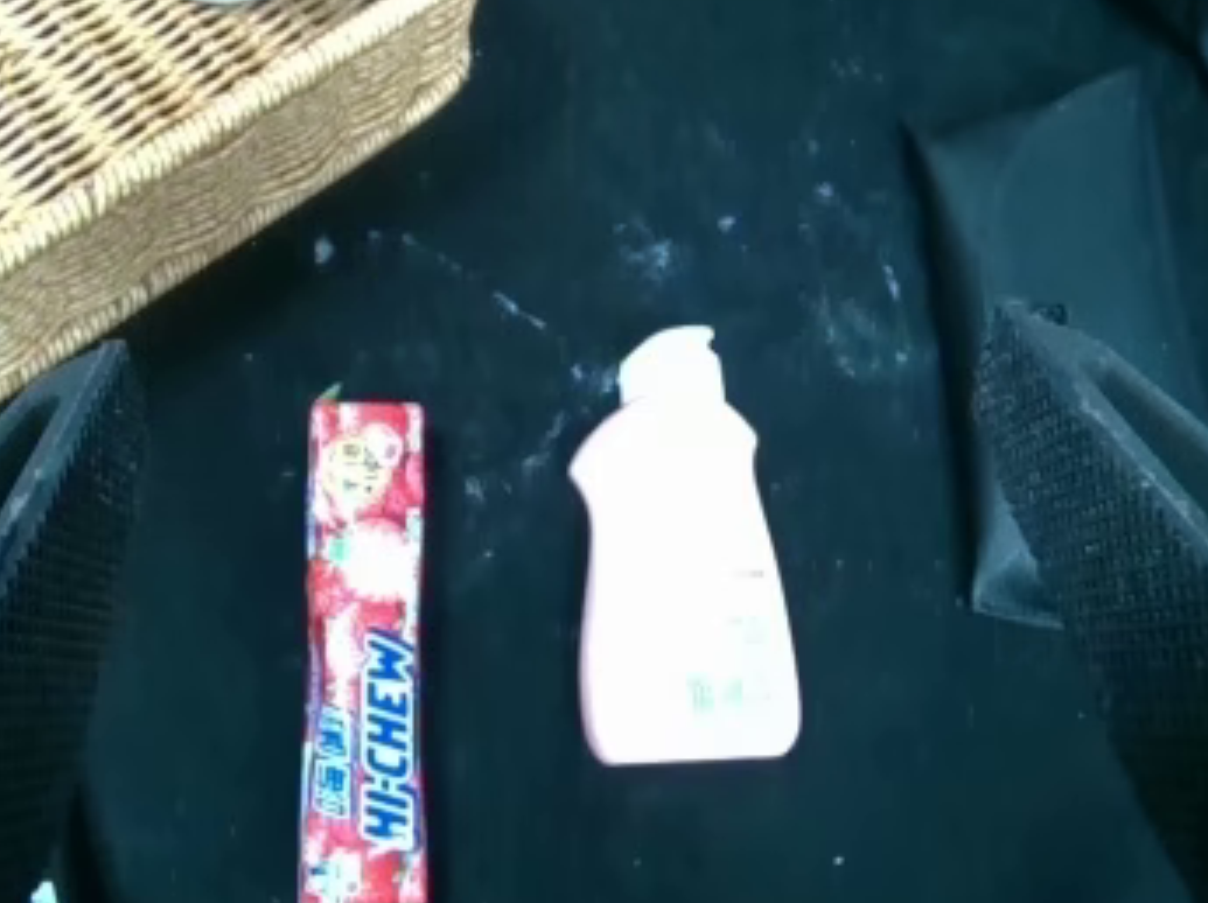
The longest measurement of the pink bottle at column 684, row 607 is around 5 in.
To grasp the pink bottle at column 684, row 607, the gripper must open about 2 in.
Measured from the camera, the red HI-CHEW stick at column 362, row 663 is 11 in away.
